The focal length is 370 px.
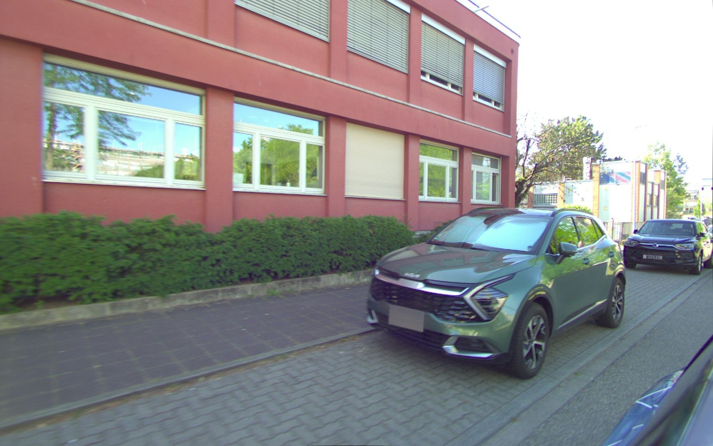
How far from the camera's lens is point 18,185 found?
544 cm

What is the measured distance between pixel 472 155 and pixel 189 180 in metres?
9.52

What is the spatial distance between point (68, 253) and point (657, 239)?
1418 cm

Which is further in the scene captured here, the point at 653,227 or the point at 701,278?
the point at 653,227

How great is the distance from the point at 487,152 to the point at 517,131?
6.41 ft

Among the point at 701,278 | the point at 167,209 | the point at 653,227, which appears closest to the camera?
the point at 167,209

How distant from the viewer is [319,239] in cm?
694

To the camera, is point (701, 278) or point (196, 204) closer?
point (196, 204)

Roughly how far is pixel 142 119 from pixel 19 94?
169cm

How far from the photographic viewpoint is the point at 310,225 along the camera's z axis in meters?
7.31

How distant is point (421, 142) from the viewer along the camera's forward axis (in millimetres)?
12813

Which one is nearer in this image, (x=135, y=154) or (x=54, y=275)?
(x=54, y=275)

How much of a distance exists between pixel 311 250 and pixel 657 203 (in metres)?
38.4

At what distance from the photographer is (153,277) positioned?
5.19m

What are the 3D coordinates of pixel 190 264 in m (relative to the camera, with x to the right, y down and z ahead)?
(-2.40, 0.66, 5.50)

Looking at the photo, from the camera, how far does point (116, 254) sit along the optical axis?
4949 millimetres

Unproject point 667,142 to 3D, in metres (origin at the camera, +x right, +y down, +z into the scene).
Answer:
(47.83, -11.19, 55.93)

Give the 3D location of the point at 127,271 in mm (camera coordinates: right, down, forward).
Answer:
(-3121, 710, 5122)

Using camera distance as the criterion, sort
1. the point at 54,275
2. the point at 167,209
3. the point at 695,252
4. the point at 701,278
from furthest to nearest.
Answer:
the point at 695,252, the point at 701,278, the point at 167,209, the point at 54,275

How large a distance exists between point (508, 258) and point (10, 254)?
5.46m

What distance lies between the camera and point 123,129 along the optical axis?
1113 cm

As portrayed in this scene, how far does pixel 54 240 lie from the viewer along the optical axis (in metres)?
4.50

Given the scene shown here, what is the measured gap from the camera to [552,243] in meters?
4.08
